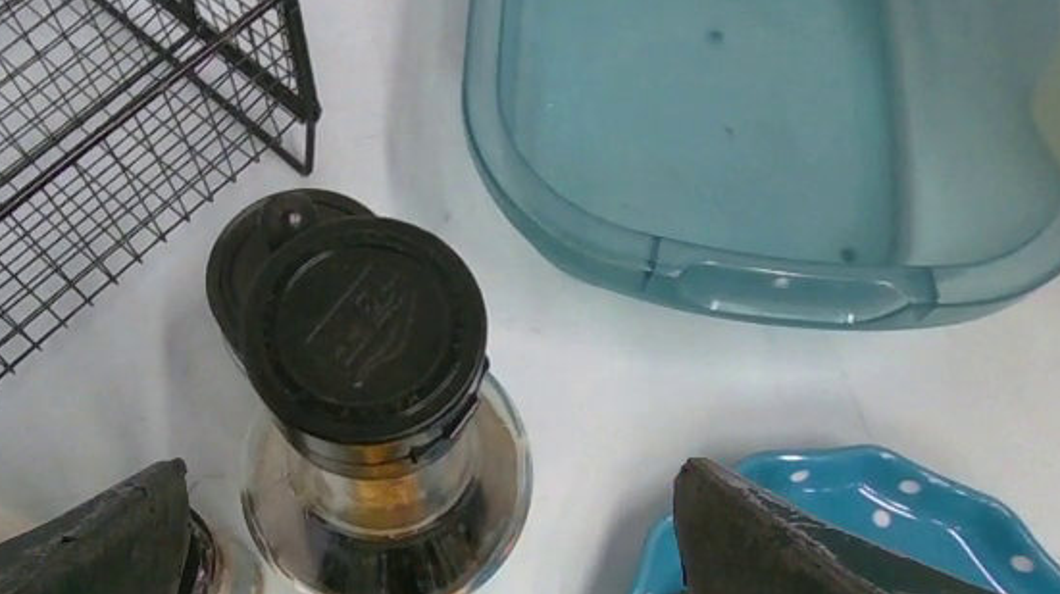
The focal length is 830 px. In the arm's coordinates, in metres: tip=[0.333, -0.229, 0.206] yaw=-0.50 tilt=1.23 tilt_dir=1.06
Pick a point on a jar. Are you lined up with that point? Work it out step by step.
Jar: pixel (383, 495)
Spot straight below the gripper: (429, 487)
Gap right in the picture: about -0.007 m
Gap up in the picture: about -0.005 m
Picture right, in the arm's axes = (cos(yaw), sin(yaw)) = (cos(-0.50), sin(-0.50)) = (0.878, -0.479)
Picture up, in the arm's axes = (-sin(yaw), cos(yaw)) = (0.479, 0.878)
Move = gap right * picture right + gap up * picture up = -0.007 * (0.878, -0.479) + (-0.005) * (0.479, 0.878) = (-0.009, -0.001) m
Goal = tip + move = (0.333, -0.229) + (-0.009, -0.001) = (0.324, -0.230) m
Distance to move = sqrt((-0.009)^2 + (-0.001)^2) = 0.009 m
Lined up (within 0.02 m)? 0.009 < 0.02, so yes
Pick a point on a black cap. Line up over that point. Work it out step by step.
Black cap: pixel (368, 323)
Spot straight below the gripper: (429, 487)
Gap right in the picture: about -0.009 m
Gap up in the picture: about 0.009 m
Picture right, in the arm's axes = (cos(yaw), sin(yaw)) = (cos(-0.50), sin(-0.50)) = (0.878, -0.479)
Picture up, in the arm's axes = (-sin(yaw), cos(yaw)) = (0.479, 0.878)
Move = gap right * picture right + gap up * picture up = -0.009 * (0.878, -0.479) + 0.009 * (0.479, 0.878) = (-0.004, 0.012) m
Goal = tip + move = (0.333, -0.229) + (-0.004, 0.012) = (0.329, -0.217) m
Distance to move = sqrt((-0.004)^2 + 0.012^2) = 0.013 m
Lined up before moving (within 0.02 m)? 0.013 < 0.02, so yes
